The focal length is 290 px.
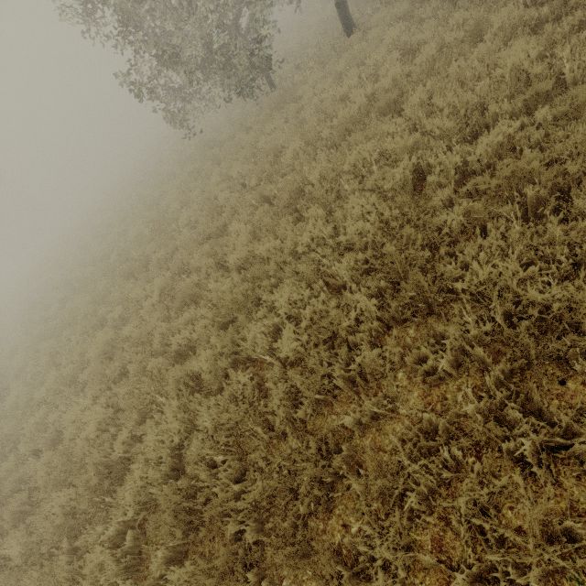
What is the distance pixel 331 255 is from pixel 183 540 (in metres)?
3.95

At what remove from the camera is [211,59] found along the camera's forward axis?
10562mm

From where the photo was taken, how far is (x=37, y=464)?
18.0 feet

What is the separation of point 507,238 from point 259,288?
3835mm

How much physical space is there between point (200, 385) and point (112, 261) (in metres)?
10.4

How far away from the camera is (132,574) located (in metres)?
3.64

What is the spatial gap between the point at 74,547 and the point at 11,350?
12.1 m

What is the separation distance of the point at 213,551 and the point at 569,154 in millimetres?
5867

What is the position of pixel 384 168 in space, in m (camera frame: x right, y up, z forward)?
(1.51, 2.07, 4.85)

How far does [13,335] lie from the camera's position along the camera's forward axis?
16.2m

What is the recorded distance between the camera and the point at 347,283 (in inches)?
171

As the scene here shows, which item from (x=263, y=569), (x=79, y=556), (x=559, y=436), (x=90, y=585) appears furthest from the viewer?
(x=79, y=556)

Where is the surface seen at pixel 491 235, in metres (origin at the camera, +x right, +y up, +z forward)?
(2.08, 0.60, 3.08)

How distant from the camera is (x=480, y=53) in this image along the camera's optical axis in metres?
5.33

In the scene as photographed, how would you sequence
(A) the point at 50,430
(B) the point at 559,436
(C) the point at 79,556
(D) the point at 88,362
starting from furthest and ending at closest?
(D) the point at 88,362, (A) the point at 50,430, (C) the point at 79,556, (B) the point at 559,436

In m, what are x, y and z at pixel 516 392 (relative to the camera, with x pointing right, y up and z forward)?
(1.93, -0.86, 2.53)

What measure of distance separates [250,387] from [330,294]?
177 centimetres

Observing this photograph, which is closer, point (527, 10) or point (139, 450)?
point (139, 450)

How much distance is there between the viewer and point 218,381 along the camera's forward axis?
471 centimetres

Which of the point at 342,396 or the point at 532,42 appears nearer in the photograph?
the point at 342,396

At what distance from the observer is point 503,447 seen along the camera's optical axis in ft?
7.26

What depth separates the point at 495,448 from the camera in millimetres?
2455

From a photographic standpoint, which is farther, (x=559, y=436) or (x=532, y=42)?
(x=532, y=42)
